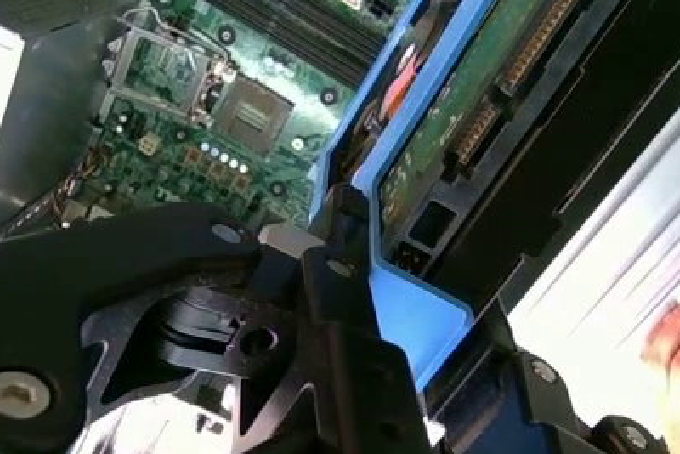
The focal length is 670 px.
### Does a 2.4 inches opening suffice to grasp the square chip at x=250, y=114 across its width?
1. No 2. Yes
2.

